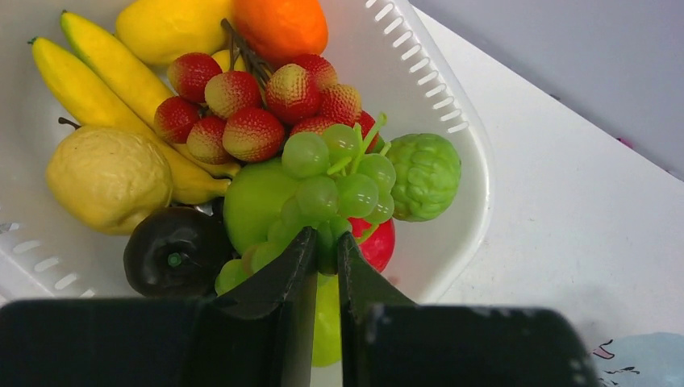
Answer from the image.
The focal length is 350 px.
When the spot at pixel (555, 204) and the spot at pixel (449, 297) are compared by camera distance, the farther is the spot at pixel (555, 204).
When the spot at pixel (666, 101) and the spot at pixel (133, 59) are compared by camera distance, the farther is the spot at pixel (666, 101).
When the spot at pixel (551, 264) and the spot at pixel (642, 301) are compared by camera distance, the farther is the spot at pixel (642, 301).
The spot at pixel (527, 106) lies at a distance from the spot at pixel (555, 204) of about 159 mm.
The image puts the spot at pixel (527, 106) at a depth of 533 mm.
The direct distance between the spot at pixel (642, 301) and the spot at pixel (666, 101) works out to 360 mm.
